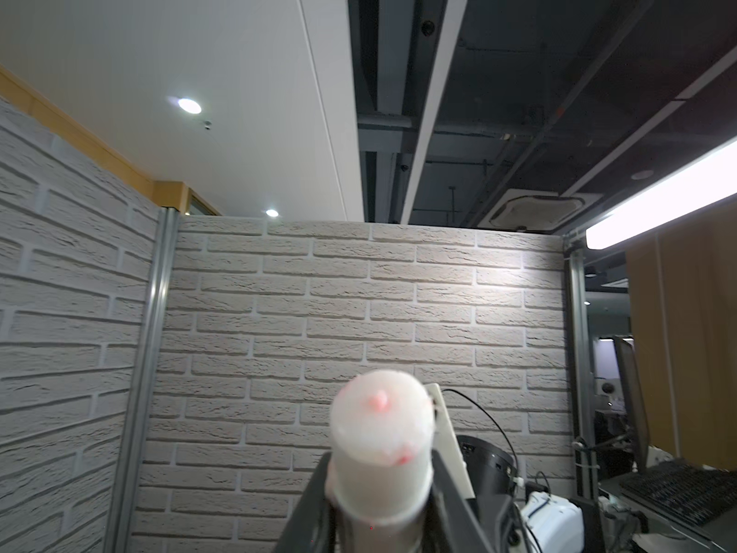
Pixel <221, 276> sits 752 mm from the camera.
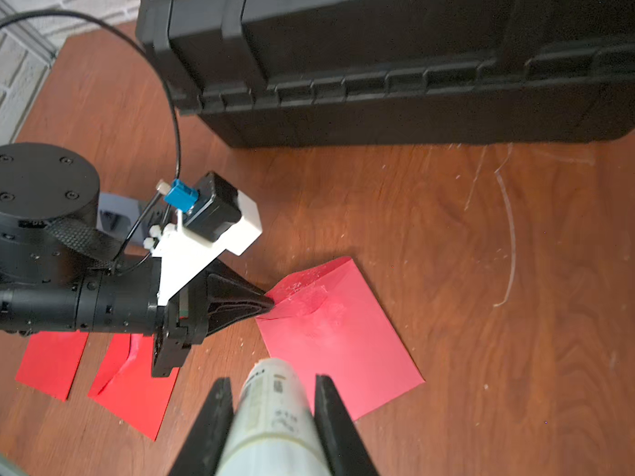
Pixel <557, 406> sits 246 mm from the camera.
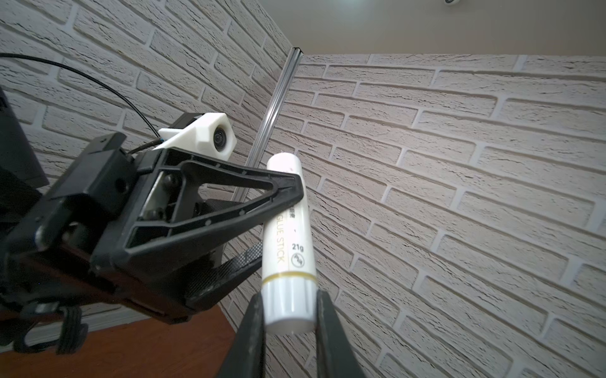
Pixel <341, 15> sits 583 mm from the camera.
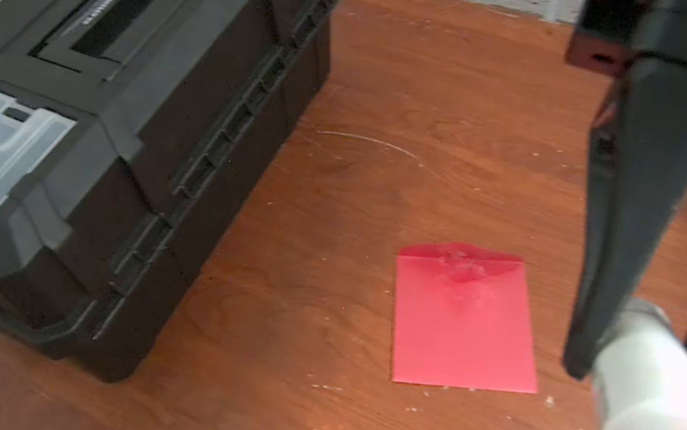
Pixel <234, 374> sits 432 mm from the camera.
